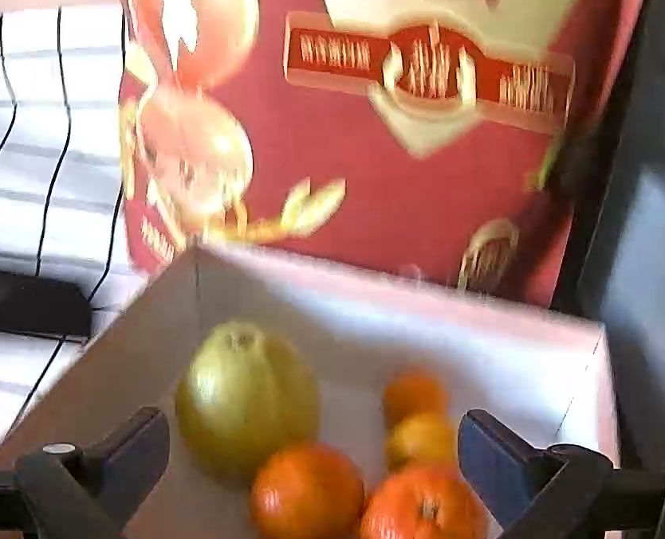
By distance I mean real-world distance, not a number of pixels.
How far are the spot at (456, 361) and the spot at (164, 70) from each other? Roughly 19.4 centimetres.
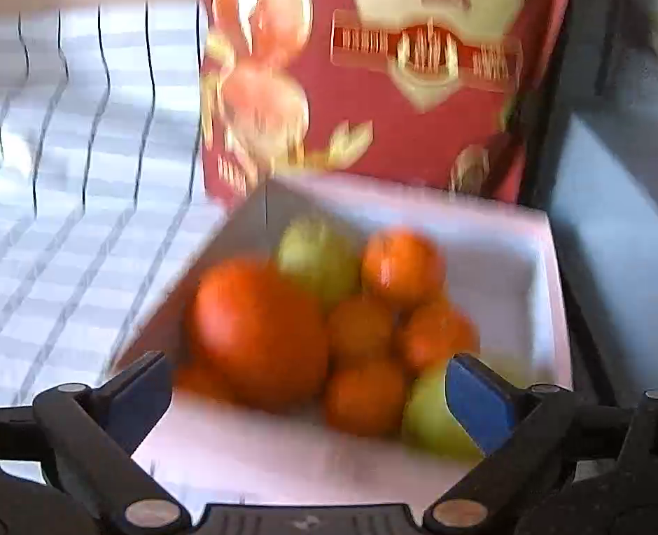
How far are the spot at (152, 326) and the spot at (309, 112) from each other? Roughly 17.6 centimetres.
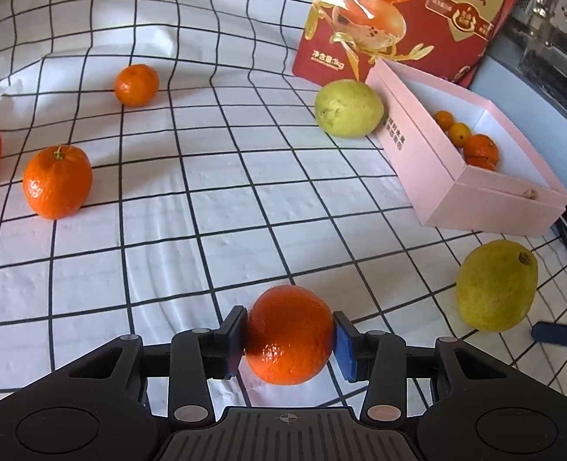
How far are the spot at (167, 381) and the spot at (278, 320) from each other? Roughly 6.3 centimetres.
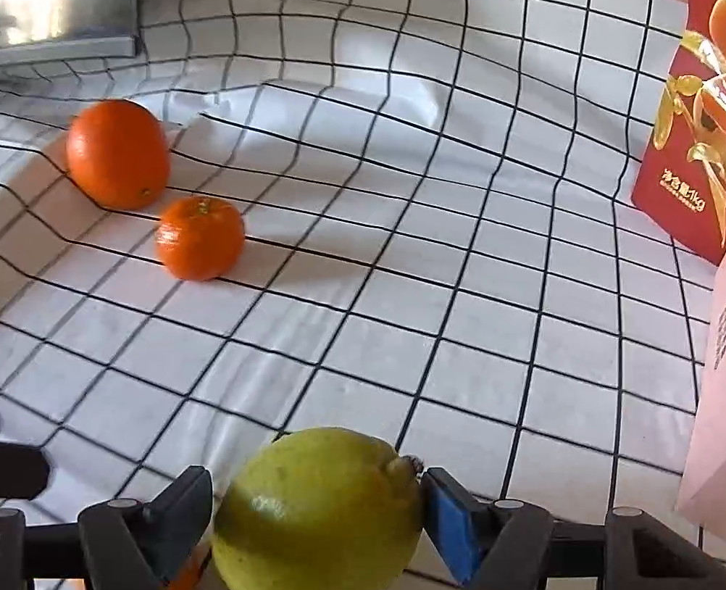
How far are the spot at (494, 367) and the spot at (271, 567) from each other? Roughly 16.7 centimetres.
